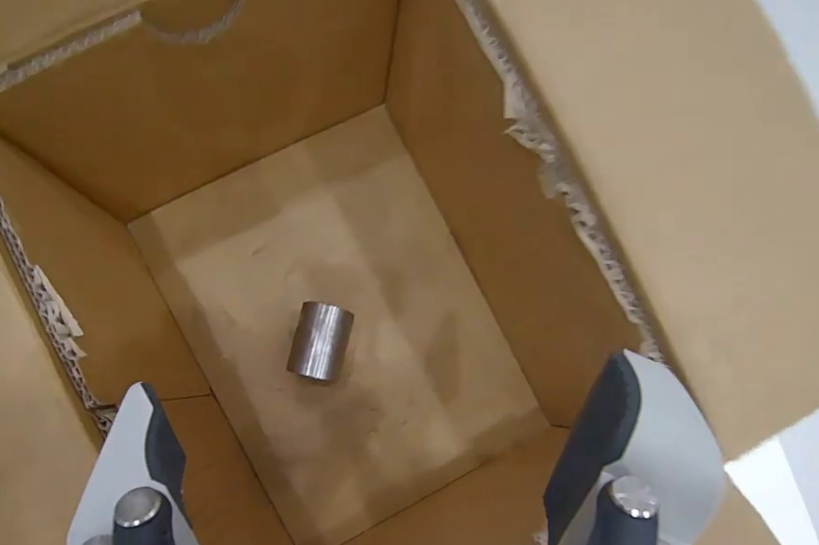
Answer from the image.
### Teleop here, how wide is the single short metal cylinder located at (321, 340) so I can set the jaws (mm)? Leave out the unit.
37

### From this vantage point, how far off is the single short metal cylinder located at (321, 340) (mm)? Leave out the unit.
296

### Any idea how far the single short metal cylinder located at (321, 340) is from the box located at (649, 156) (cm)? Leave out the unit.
21.0

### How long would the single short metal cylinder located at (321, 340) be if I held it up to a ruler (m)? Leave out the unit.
0.053

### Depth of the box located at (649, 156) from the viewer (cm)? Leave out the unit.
19.6

